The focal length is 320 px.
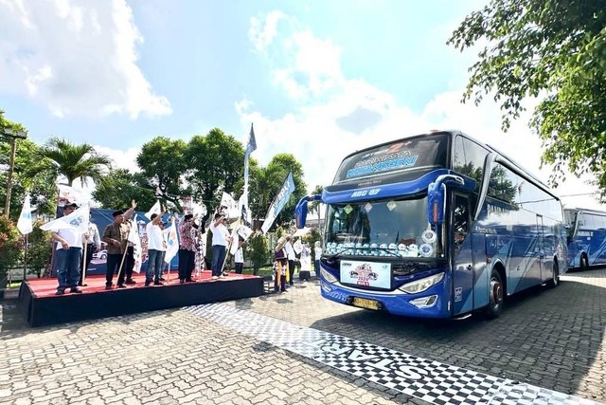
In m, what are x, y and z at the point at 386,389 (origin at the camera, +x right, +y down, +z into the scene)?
(0.98, 2.18, 3.74)

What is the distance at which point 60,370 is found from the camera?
4199 mm

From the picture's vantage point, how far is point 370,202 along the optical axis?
6227 mm

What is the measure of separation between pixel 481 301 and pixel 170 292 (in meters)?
7.03

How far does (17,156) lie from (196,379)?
2830 centimetres

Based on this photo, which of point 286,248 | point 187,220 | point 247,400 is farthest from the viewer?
point 286,248

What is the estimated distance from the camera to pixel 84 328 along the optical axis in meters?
6.13

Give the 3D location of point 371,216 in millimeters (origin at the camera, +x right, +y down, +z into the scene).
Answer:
(1318, 273, 6145)

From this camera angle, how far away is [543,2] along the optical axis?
4.71 meters

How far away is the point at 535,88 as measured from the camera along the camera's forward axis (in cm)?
615

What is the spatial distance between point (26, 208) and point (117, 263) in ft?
11.6

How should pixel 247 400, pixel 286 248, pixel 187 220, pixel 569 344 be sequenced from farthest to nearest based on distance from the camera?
pixel 286 248 > pixel 187 220 > pixel 569 344 > pixel 247 400

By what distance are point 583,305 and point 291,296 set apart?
816 centimetres

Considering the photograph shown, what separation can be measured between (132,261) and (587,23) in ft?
35.0

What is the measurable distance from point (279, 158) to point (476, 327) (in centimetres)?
2862

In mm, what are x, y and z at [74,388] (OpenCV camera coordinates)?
(-2645, 2147, 3703)

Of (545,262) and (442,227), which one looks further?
(545,262)

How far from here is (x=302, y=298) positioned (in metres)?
9.92

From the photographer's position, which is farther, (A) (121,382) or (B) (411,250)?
(B) (411,250)

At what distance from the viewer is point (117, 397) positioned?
3500mm

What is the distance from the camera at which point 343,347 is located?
16.8ft

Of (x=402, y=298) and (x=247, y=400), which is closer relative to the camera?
(x=247, y=400)

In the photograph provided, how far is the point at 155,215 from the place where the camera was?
28.2ft
